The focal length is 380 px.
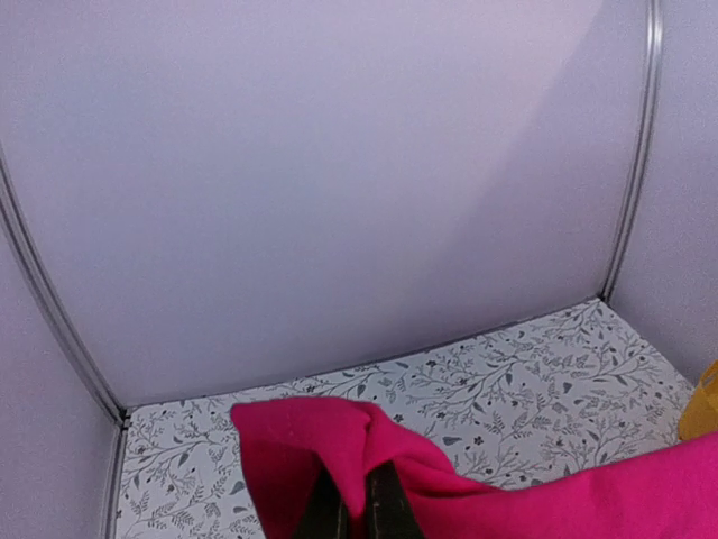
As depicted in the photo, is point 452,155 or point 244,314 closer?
point 452,155

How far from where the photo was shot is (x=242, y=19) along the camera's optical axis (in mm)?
406

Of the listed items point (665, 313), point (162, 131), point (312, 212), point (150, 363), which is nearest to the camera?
point (162, 131)

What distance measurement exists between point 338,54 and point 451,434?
1.977ft

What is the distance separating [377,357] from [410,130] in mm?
441

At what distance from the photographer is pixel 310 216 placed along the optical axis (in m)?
0.569

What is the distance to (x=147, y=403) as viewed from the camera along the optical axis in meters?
0.660

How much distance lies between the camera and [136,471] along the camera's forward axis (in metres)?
0.521

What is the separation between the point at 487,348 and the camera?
74.1 cm

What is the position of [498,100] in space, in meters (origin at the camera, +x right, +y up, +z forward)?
(0.230, 0.263, 0.549)

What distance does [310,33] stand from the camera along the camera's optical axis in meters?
0.438

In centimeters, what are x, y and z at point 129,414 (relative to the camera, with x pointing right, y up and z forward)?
(-45.7, -30.4, 64.1)

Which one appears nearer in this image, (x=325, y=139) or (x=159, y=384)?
(x=325, y=139)

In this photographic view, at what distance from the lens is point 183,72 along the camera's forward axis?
1.375ft

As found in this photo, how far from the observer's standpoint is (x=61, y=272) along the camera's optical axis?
0.494 metres

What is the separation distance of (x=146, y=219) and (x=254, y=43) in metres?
0.290

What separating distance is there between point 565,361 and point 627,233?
1.202ft

